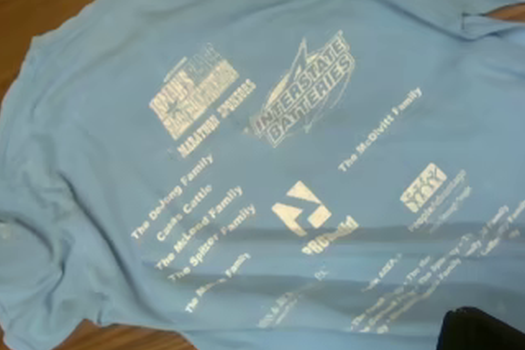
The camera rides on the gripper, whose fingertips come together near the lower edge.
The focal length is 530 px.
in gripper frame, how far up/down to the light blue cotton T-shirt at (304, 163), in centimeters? down 14.7 centimeters
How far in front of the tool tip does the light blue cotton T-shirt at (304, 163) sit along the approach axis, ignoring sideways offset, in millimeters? 355 millimeters
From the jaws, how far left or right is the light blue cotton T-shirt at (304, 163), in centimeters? right 10.1 centimeters
